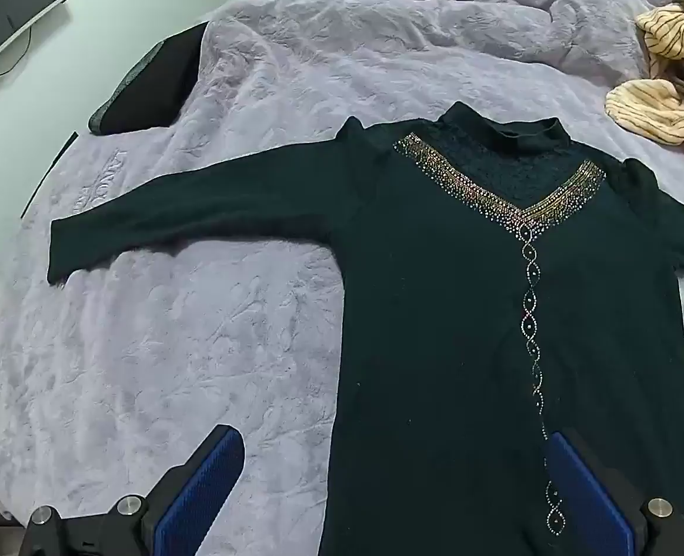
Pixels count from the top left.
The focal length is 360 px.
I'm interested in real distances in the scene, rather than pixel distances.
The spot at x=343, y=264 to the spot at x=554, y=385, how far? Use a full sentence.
As the crow flies, the spot at x=343, y=264 to the spot at x=554, y=385 is 22.7 cm.
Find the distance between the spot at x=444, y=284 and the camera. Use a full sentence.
In camera coordinates, the spot at x=444, y=284 has a depth of 33.0 cm.
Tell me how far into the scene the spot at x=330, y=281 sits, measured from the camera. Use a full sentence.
The estimated depth of the spot at x=330, y=281 from the camera is 35.5 cm.
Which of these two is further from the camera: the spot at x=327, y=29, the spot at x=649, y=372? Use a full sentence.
Comparing the spot at x=649, y=372 and the spot at x=327, y=29, the more distant object is the spot at x=327, y=29.
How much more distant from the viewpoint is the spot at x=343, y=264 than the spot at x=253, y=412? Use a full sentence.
The camera's distance to the spot at x=343, y=264 is greater than its distance to the spot at x=253, y=412 by 4.8 cm.
